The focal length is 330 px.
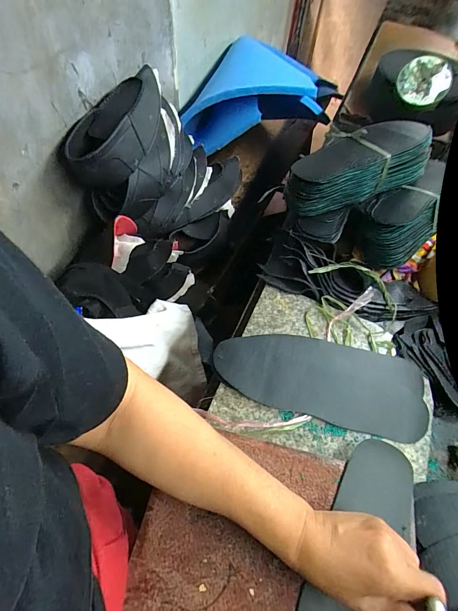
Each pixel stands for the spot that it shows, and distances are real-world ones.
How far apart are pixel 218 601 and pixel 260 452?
13.7 centimetres

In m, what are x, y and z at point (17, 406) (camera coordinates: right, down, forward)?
(-0.114, 0.054, 0.178)

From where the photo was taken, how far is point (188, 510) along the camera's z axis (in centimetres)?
34.5

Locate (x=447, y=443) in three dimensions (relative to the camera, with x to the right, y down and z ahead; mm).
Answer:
(293, 185, 445)

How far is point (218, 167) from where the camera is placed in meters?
0.89

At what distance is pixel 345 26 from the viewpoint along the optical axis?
204.7cm

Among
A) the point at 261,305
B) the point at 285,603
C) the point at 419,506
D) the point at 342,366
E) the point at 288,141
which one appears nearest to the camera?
the point at 285,603

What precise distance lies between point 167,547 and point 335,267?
426 millimetres

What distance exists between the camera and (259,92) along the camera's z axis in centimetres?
81.3

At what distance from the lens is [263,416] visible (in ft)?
1.39

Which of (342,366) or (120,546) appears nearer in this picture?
(120,546)

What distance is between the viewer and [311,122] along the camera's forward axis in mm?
1207

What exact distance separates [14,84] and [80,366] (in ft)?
1.89

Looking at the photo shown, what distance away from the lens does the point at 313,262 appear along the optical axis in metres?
0.53

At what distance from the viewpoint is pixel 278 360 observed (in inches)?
17.85

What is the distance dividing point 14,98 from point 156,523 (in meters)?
0.67

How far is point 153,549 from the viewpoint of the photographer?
1.070 ft

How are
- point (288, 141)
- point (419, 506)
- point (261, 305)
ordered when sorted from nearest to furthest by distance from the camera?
point (419, 506) < point (261, 305) < point (288, 141)

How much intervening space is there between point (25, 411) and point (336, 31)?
2.86 meters

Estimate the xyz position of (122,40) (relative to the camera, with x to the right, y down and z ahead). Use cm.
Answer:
(-23.8, -59.1, 73.9)

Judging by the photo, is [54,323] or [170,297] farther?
[170,297]

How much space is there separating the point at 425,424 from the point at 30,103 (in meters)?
0.81
